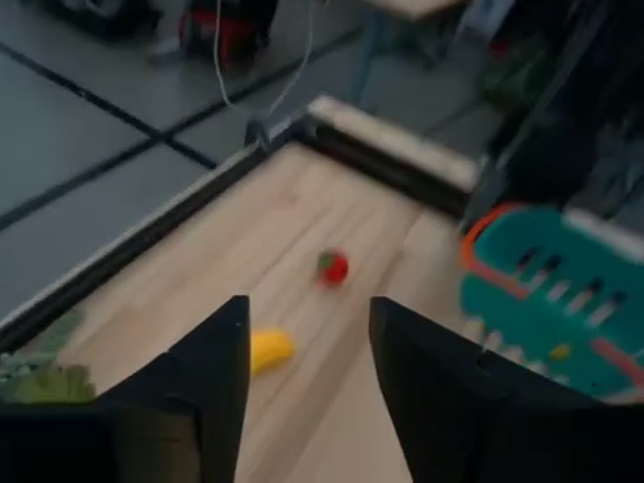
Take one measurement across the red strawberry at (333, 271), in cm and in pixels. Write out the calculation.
Physical span ~ 4.6 cm
Edge pixels: (333, 250), (333, 286)
Span in pixels = 286 - 250 = 36 px
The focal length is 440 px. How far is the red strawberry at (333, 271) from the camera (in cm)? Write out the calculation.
Distance = focal length * physical span / span in pixels = 440 * 4.6 / 36 = 56.2 cm
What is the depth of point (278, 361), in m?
0.451
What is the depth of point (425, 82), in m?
3.228
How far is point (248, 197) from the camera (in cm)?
62.8
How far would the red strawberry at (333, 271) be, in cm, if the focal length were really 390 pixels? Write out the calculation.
Distance = focal length * physical span / span in pixels = 390 * 4.6 / 36 = 49.8 cm
